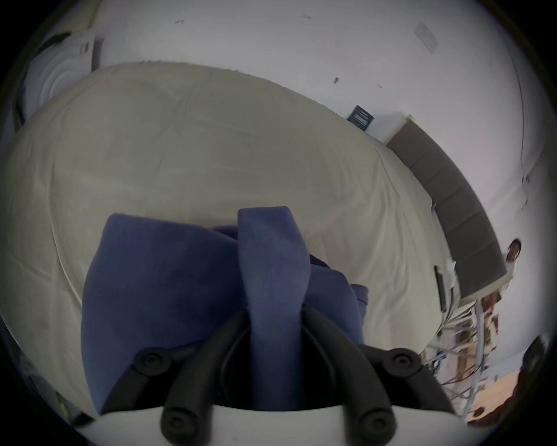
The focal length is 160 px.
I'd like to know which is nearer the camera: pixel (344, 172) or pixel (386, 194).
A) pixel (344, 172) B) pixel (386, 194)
A
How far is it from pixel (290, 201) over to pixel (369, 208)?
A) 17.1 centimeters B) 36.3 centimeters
A
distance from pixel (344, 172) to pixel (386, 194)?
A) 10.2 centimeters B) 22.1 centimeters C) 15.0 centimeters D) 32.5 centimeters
C
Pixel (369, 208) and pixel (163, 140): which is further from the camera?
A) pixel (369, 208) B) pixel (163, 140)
A
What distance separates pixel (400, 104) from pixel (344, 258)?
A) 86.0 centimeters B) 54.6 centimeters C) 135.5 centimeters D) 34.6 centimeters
C
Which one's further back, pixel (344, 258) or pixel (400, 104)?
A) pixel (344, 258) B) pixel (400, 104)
B
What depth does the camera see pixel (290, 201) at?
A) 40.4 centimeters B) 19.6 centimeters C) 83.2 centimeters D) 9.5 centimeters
B
